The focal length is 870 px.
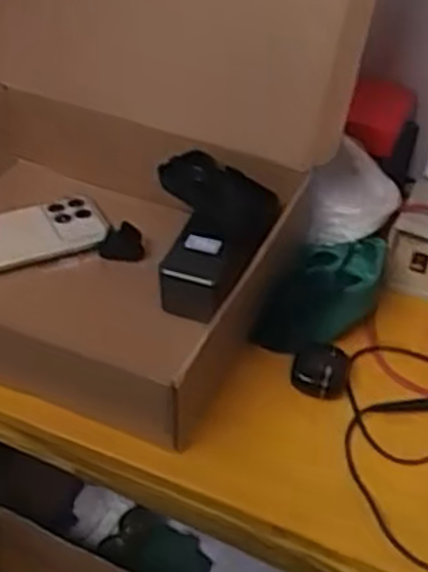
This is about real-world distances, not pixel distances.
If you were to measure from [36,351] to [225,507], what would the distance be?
172 mm

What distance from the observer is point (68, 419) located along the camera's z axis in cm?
65.1

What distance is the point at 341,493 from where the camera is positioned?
0.617 m

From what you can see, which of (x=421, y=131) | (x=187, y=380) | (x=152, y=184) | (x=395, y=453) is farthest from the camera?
(x=421, y=131)

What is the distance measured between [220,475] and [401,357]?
206mm

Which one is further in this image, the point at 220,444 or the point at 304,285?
the point at 304,285

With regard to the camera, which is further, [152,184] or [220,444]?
[152,184]

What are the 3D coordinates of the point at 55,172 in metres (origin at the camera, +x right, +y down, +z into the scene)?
(-0.153, -0.110, 0.865)

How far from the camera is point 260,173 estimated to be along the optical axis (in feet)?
2.455

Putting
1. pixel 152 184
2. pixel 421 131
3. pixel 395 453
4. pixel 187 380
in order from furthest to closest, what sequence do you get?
pixel 421 131, pixel 152 184, pixel 395 453, pixel 187 380

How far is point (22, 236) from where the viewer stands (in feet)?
2.590

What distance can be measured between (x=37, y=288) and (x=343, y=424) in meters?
0.293

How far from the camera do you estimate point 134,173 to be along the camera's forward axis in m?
0.835

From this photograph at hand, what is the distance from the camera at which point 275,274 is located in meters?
0.731

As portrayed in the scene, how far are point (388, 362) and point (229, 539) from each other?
0.667 feet

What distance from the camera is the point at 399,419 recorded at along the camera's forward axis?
67.9cm

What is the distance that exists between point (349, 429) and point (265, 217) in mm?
193

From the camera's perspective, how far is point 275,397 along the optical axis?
68.9 cm

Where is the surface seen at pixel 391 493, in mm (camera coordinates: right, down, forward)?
(129, 152, 624)

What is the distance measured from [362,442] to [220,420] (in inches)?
4.36

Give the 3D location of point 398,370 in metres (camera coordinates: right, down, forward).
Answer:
(0.154, 0.071, 0.719)

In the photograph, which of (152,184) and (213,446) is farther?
(152,184)

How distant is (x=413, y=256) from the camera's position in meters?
0.776
